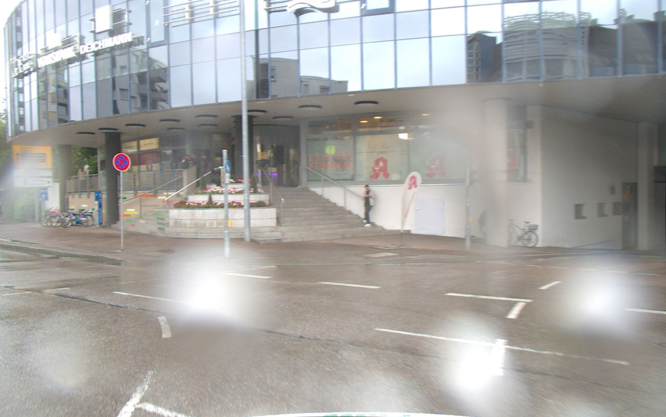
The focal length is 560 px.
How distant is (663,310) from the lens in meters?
8.43

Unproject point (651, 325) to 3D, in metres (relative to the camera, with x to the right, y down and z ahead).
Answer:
(4.15, 1.52, 7.43)

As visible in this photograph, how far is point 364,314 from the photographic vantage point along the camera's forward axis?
8.33 meters

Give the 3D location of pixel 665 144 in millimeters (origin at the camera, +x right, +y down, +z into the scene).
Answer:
(17886, -3156, 30597)

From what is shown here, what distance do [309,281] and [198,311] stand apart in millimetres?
3862

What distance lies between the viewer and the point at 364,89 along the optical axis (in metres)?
19.8

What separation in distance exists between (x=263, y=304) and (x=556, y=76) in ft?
45.0

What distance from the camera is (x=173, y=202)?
1112 inches

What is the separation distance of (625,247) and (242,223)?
20.5 meters

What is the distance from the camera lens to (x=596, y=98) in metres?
21.7

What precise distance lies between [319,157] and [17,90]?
19.2m

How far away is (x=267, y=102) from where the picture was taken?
21.2 metres

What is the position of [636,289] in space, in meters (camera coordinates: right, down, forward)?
(5.77, 1.56, 10.85)

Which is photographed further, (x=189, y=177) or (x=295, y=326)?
(x=189, y=177)

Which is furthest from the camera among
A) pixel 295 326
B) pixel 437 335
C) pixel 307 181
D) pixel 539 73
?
pixel 307 181

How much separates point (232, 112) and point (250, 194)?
15.1ft

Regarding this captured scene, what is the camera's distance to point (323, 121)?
85.1 feet

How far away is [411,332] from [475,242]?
54.2ft

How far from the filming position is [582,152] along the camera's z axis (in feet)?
85.6

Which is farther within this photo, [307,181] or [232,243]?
[307,181]

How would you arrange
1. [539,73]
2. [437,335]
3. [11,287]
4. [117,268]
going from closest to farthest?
[437,335] < [117,268] < [539,73] < [11,287]

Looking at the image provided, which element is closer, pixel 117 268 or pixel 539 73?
pixel 117 268

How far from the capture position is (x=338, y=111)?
78.4ft
